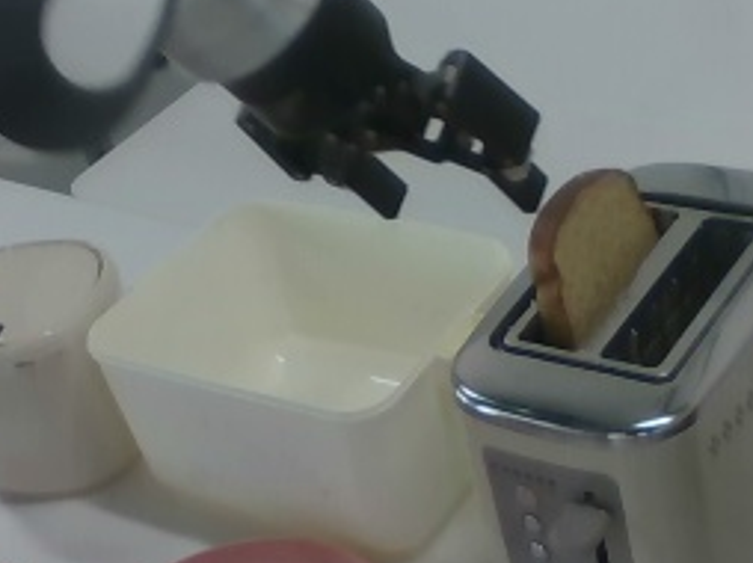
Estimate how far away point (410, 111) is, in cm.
82.2
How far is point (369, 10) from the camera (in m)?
0.81
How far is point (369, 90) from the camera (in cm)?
80.7
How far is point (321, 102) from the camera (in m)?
0.80
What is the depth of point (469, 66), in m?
0.81
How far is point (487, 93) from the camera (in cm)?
81.4
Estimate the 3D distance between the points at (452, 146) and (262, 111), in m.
0.09
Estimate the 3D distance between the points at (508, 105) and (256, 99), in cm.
11.7
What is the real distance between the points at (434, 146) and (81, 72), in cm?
21.9
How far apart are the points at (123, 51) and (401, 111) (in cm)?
18.2
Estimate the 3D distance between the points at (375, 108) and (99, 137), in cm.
17.5
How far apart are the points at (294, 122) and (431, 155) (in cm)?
7.1
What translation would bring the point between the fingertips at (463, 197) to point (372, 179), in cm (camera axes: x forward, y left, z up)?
1.3, 4.6, 1.0
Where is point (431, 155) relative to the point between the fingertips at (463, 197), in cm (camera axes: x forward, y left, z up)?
-7.0, 1.9, 1.7
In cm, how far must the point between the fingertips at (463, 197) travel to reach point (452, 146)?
7.6
